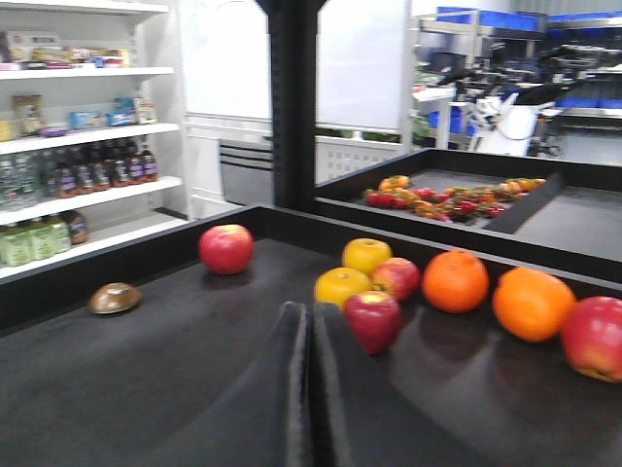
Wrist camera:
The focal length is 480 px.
Report the depth value at the spot at pixel (240, 114). Use feet. Roughly is fine. Just the number.
Answer: 7
what is distance of the spot at pixel (362, 252) to the camera
Use feet. Roughly is fine. Just the number.
Answer: 3
Next: depth of the spot at pixel (120, 132) minus depth of the spot at pixel (596, 433). Use feet. Roughly is fine. Just the number.
Answer: 7
Let me know the depth of the spot at pixel (138, 125). Use feet. Roughly is fine. Just the number.
Answer: 9
